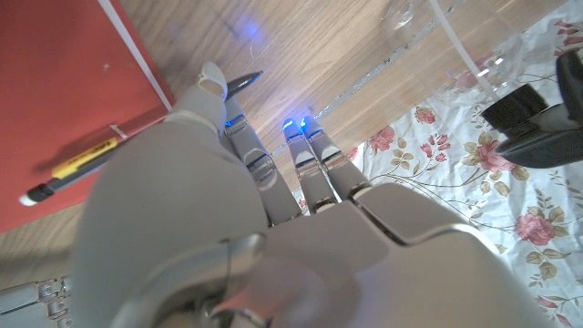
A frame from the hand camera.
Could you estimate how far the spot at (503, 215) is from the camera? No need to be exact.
38 cm

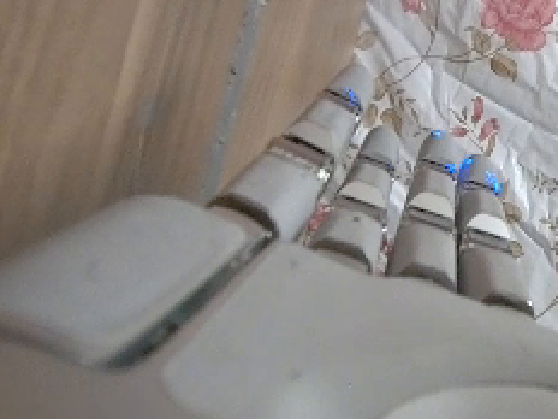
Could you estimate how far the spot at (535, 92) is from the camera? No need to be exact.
47 cm

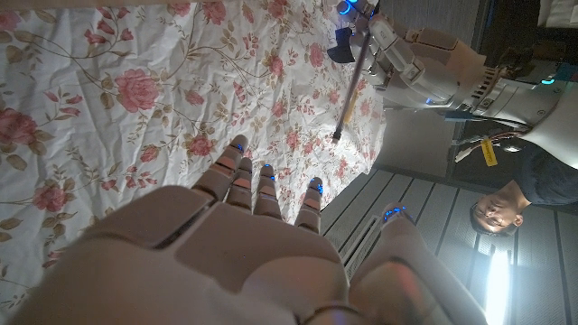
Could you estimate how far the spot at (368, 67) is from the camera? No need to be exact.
25 cm

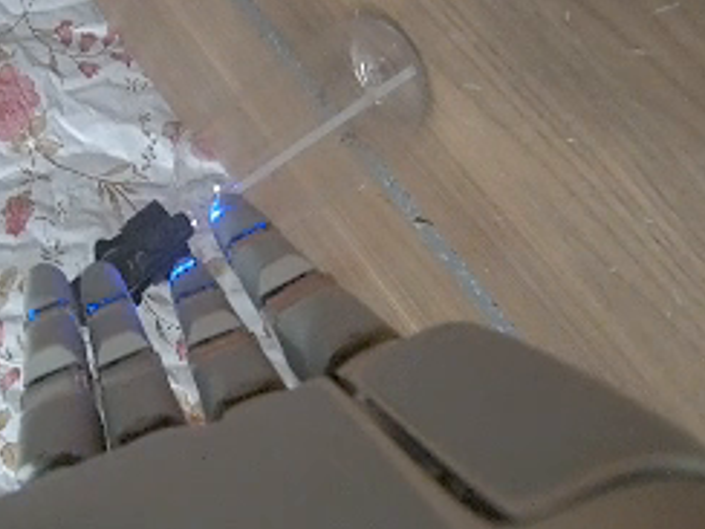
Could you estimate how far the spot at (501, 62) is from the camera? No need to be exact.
27 cm

